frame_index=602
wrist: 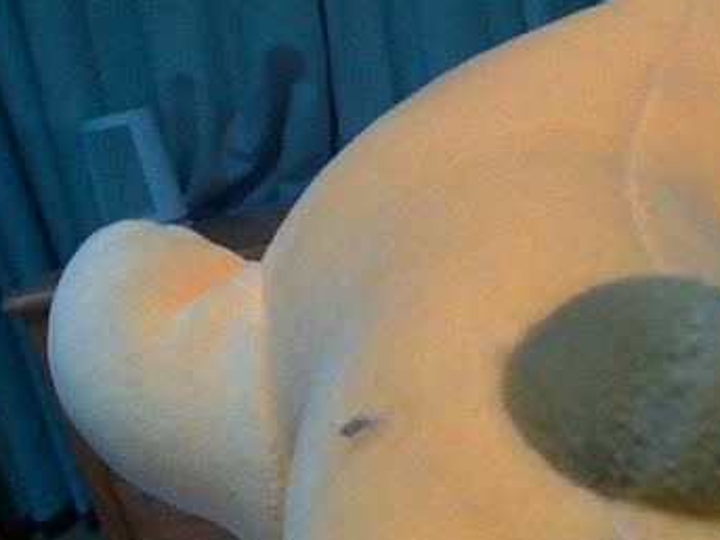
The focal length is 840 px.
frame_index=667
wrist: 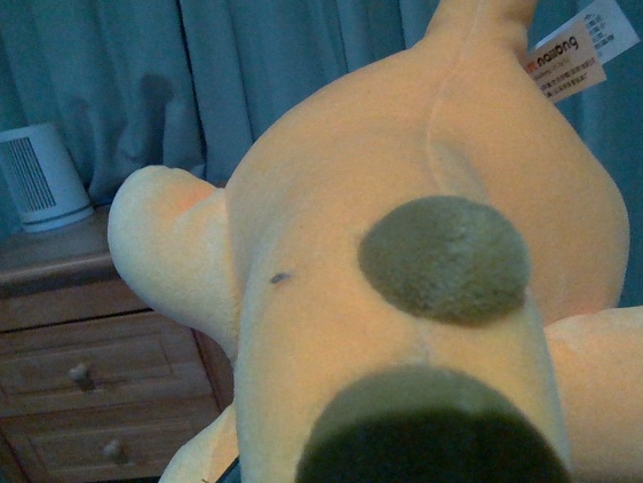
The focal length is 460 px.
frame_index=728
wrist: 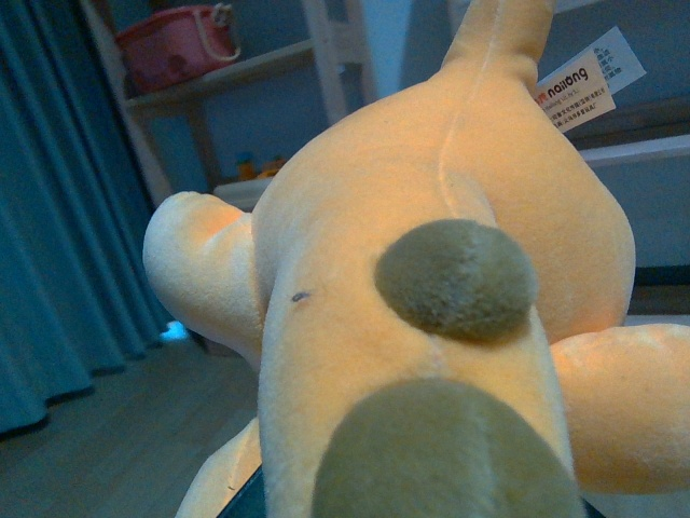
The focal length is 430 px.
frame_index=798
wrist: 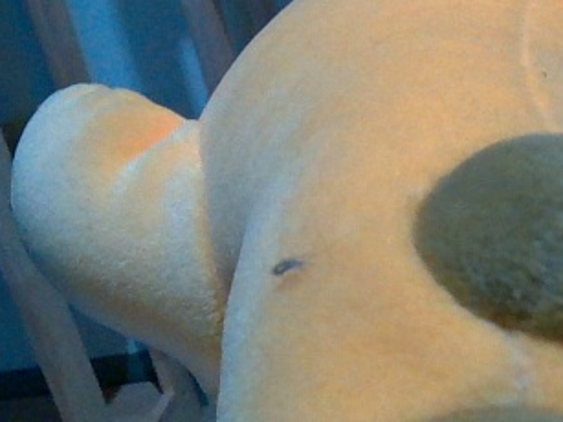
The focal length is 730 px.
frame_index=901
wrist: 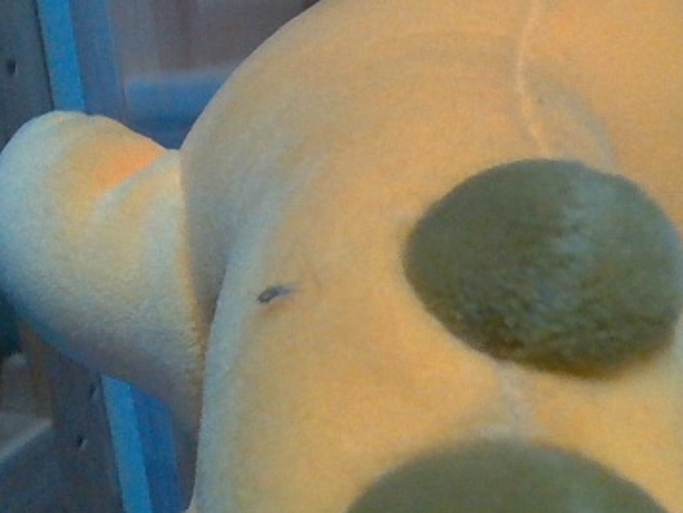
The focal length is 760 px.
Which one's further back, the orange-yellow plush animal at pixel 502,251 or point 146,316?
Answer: Farther: point 146,316
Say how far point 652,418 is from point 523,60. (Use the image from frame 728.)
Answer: Approximately 0.109 m.
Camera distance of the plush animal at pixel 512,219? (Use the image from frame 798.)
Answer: Approximately 0.060 m.
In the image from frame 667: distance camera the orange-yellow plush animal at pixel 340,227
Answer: It's about 0.069 m away.
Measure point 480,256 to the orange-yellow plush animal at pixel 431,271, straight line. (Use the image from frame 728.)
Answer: It's about 0.007 m.
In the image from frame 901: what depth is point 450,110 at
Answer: Point 450,110 sits about 0.079 m away.
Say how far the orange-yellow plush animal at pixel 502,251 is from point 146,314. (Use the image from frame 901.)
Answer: Somewhere around 0.072 m.
